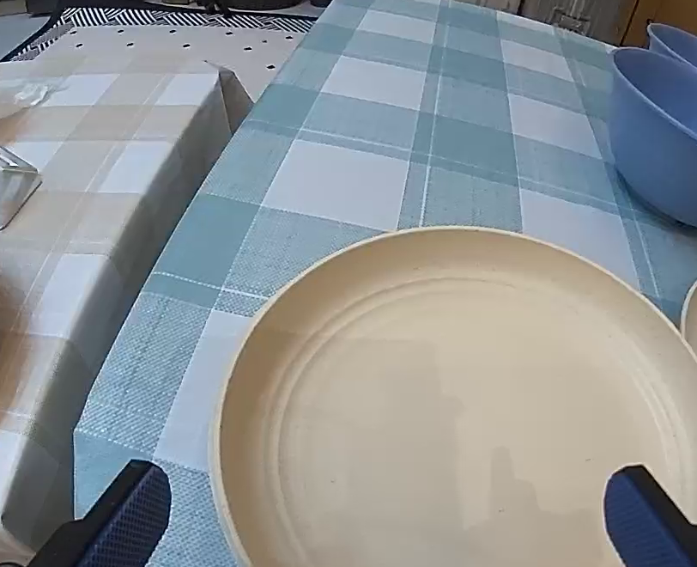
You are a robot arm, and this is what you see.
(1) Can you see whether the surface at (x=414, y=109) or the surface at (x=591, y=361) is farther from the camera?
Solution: surface at (x=414, y=109)
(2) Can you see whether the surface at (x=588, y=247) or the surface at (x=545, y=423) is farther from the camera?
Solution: surface at (x=588, y=247)
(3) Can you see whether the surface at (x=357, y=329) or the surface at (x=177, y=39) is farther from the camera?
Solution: surface at (x=177, y=39)
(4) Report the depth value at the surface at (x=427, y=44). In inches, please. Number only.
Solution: 21.9
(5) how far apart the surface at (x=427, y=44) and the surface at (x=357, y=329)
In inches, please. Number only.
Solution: 16.8
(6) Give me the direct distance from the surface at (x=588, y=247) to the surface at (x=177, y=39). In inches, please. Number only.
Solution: 71.6
